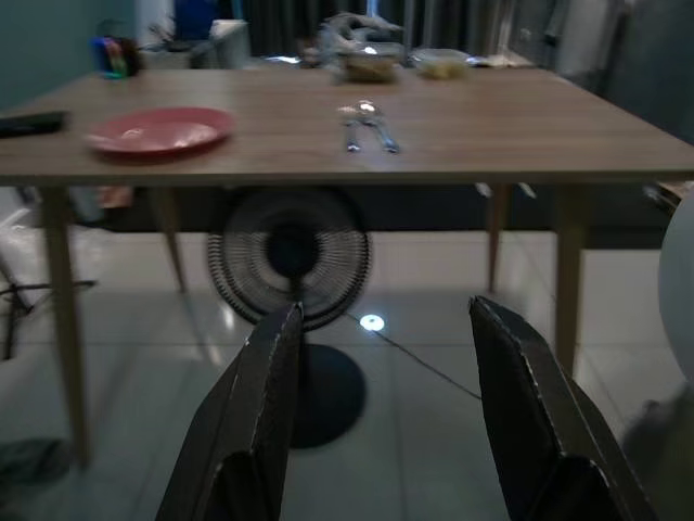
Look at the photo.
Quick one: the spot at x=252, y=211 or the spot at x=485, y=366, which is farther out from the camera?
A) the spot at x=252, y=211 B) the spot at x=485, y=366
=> A) the spot at x=252, y=211
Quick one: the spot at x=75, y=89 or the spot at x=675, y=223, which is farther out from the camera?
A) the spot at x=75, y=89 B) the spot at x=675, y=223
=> A) the spot at x=75, y=89
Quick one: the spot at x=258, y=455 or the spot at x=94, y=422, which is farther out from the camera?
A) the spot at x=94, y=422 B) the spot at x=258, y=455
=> A) the spot at x=94, y=422
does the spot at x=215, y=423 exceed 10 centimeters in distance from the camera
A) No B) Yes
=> A) No
